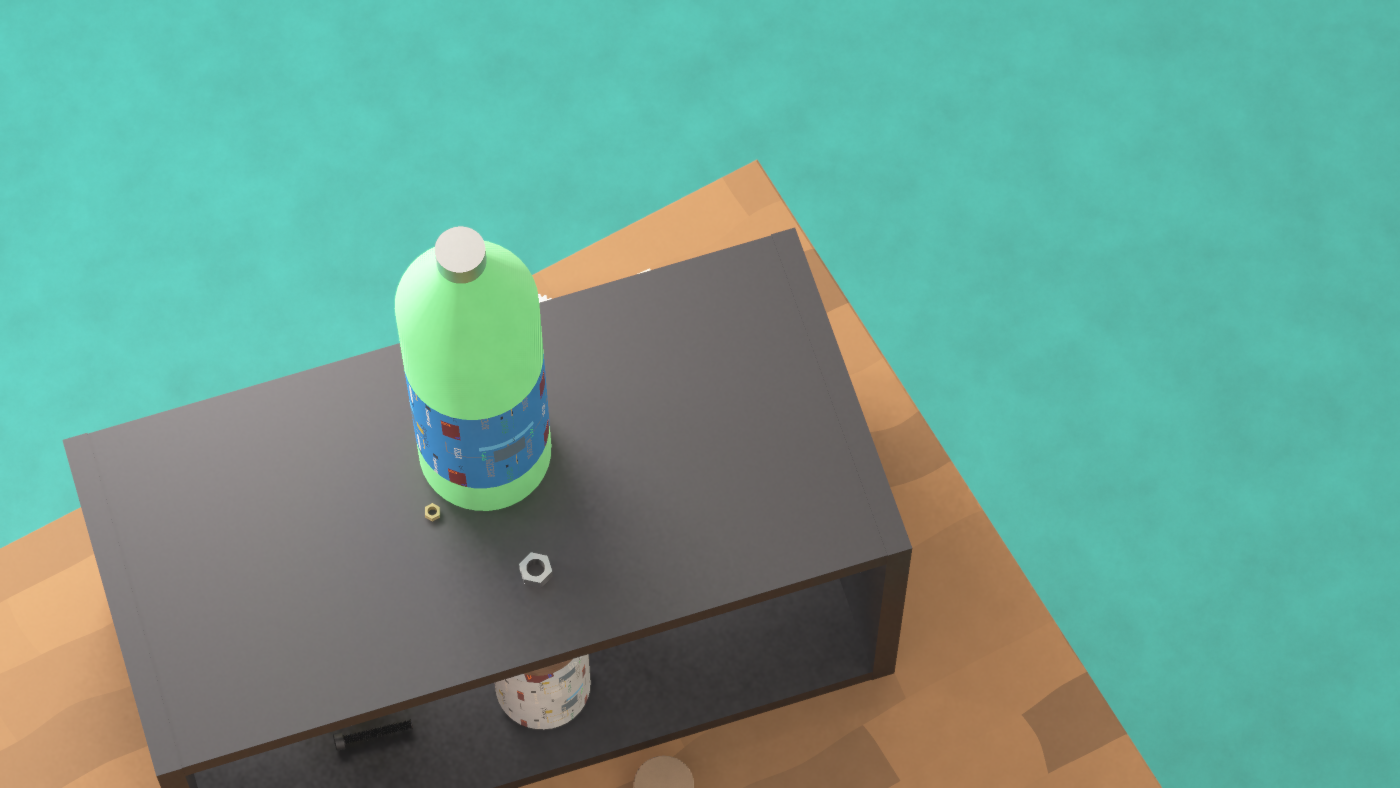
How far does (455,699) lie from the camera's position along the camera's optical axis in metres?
2.82

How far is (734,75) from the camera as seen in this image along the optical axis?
12.527 ft

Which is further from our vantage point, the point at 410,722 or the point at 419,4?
the point at 419,4

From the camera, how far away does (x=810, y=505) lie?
2631mm

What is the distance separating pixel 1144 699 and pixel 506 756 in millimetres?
934

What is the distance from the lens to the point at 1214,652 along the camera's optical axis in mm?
3590

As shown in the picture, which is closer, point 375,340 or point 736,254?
point 736,254

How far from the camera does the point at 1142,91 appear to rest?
150.09 inches

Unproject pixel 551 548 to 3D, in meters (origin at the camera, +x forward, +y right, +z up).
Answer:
(2.618, -0.097, -0.101)

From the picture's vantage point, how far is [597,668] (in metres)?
2.83

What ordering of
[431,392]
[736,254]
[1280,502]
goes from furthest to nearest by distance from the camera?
1. [1280,502]
2. [736,254]
3. [431,392]

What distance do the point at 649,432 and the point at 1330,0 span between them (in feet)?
4.66

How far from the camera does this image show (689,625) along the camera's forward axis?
284.5 centimetres

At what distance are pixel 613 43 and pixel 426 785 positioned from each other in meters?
1.21

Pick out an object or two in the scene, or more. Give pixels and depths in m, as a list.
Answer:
- nut (536,579): 2.599 m

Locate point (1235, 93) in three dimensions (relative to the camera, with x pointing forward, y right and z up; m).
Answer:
(3.812, 0.511, 0.287)

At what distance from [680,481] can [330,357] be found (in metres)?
1.12

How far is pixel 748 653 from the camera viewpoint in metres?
2.84
